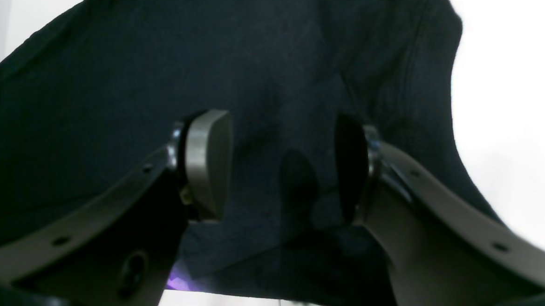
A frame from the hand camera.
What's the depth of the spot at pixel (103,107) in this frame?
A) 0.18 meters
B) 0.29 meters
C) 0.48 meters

B

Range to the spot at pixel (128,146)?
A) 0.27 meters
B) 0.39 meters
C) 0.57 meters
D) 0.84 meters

A

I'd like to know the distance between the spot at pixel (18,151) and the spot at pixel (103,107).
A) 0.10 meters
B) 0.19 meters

B

